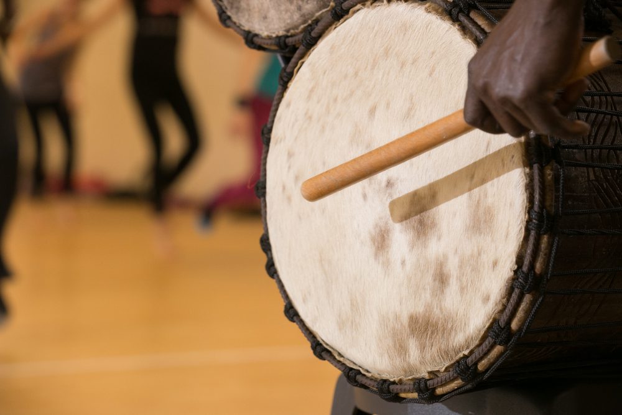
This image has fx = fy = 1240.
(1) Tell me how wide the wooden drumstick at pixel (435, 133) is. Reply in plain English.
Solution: It measures about 0.02 meters.
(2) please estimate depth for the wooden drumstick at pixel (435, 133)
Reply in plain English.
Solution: That's 1.27 meters.
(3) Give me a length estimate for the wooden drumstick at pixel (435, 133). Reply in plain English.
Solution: Looks like 0.36 meters.
